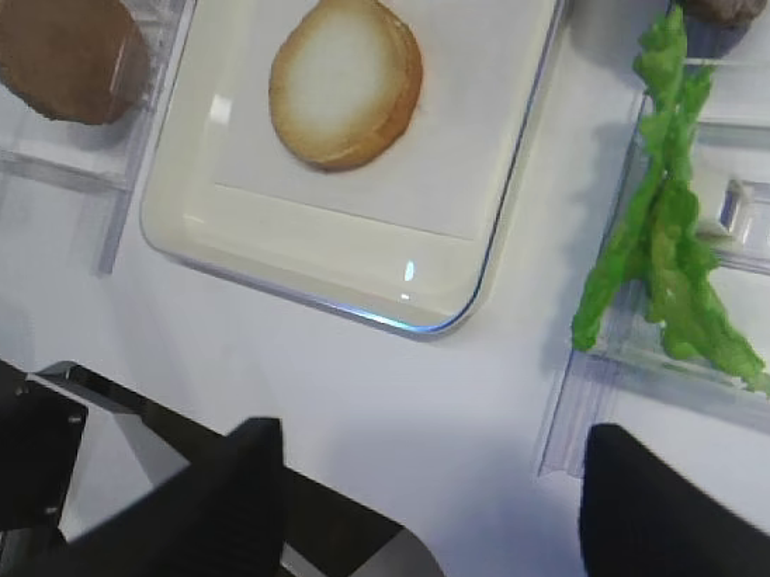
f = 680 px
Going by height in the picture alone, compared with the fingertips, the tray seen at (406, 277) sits higher.
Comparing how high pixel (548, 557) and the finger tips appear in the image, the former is lower.
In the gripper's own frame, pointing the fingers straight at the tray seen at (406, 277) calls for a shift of 0.7in to the left and 1.7in down.
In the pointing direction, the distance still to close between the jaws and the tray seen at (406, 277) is 9.1in.
